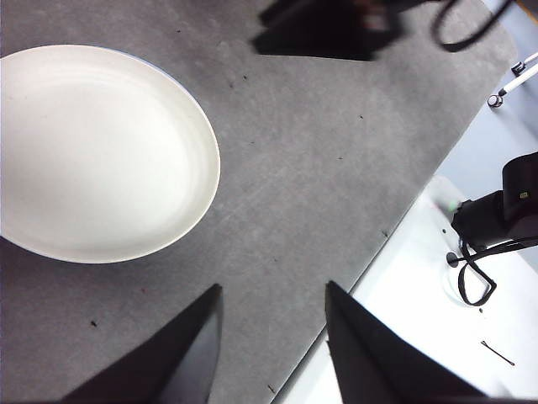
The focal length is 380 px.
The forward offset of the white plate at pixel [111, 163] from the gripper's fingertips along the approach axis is 0.217 meters.
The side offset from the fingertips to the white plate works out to 0.143 meters to the left.
